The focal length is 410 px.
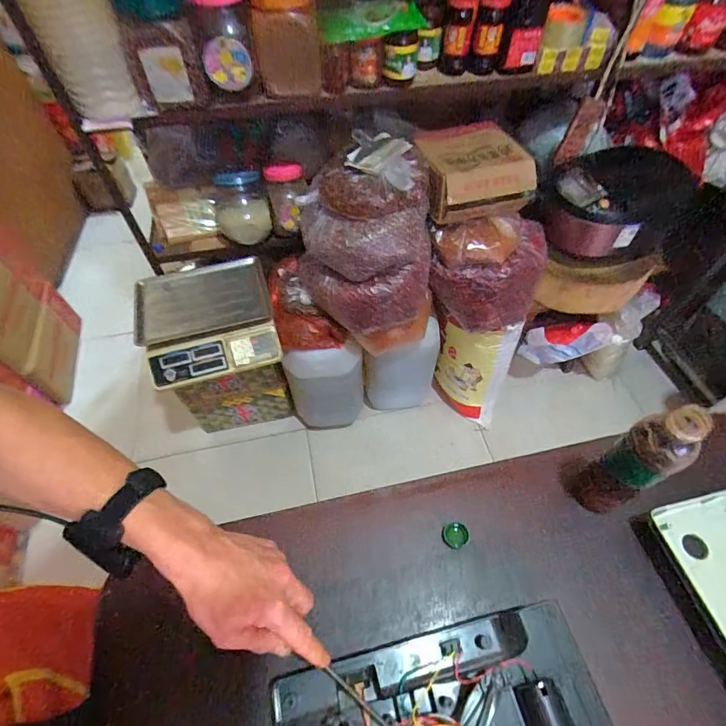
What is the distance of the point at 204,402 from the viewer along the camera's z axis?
1.263 metres

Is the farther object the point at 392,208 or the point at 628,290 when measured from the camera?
the point at 628,290

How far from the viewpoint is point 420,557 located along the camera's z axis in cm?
54.0

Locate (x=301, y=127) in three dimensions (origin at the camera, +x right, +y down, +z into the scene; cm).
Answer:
(-17.2, -66.3, 116.2)

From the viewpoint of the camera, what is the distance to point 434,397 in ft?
4.874

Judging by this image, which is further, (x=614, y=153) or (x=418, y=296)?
(x=614, y=153)

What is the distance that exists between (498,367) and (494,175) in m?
0.557

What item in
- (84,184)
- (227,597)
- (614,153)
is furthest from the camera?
(84,184)

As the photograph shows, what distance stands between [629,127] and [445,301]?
1.054 m

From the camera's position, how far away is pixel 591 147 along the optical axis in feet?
4.051

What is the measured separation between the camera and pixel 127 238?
2.027m

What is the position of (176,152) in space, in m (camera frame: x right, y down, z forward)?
(-0.504, -0.567, 1.115)

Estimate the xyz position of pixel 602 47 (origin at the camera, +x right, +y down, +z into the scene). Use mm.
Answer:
(636, -839, 1097)

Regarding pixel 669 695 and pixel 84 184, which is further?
pixel 84 184

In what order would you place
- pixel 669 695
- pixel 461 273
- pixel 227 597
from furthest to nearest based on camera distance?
pixel 461 273
pixel 669 695
pixel 227 597

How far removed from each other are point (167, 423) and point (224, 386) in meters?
0.368

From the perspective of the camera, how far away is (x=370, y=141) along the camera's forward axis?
94.8 cm

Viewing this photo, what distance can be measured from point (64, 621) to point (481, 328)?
988mm

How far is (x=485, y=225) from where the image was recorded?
1.024 m

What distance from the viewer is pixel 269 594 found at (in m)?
0.361

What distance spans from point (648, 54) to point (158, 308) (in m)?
1.649

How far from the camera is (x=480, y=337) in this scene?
1.138m

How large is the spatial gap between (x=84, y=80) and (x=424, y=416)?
1.276m
